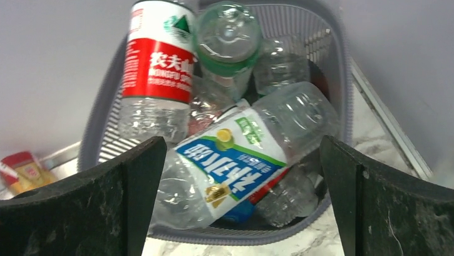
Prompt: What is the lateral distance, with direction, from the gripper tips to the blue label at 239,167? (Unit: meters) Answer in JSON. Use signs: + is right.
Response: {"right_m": -0.004}

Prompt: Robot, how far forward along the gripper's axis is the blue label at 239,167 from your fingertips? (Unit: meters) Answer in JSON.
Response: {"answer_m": 0.013}

